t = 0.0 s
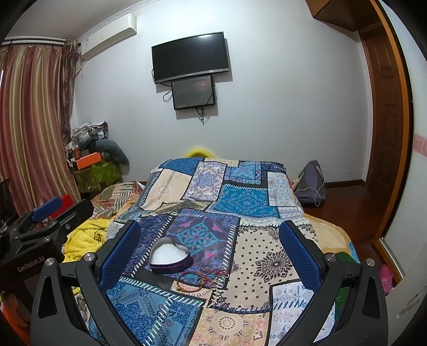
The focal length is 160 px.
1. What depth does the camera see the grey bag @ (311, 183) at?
Approximately 4.4ft.
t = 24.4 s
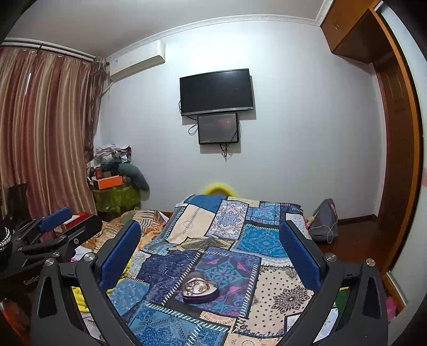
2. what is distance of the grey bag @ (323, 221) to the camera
Approximately 4.2ft.
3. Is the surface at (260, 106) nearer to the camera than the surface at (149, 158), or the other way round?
The surface at (260, 106).
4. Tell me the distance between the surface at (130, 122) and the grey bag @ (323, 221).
Approximately 8.1ft.
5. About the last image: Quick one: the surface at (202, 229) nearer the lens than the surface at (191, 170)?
Yes.
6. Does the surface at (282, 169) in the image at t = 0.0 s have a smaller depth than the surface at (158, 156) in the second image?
Yes.
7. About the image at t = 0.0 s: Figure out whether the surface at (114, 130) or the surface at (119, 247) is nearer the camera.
The surface at (119, 247).
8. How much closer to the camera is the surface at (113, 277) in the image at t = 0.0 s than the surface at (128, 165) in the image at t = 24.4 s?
5.4ft.
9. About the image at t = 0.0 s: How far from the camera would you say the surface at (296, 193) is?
Approximately 4.6ft.
